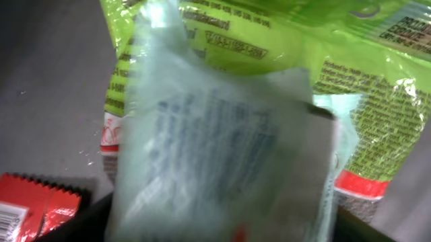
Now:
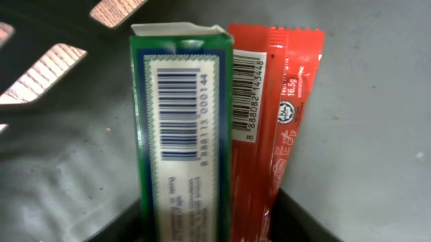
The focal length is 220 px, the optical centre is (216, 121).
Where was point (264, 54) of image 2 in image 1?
moved
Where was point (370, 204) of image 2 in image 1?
out of view
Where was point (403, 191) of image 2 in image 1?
out of view
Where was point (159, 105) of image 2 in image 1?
out of view
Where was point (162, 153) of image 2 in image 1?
out of view
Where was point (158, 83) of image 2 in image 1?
out of view
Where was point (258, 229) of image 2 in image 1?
out of view
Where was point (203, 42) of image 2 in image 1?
out of view
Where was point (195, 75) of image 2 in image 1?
out of view
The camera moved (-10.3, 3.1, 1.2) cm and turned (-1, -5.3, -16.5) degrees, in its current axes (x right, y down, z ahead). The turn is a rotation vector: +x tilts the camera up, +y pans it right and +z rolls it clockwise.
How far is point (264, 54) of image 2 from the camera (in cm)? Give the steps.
Match in image 1: it moved, so can't triangulate
Estimated depth ~ 7.9 cm
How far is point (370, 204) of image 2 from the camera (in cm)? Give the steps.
Match in image 1: out of view, so can't triangulate
Estimated depth ~ 10.2 cm
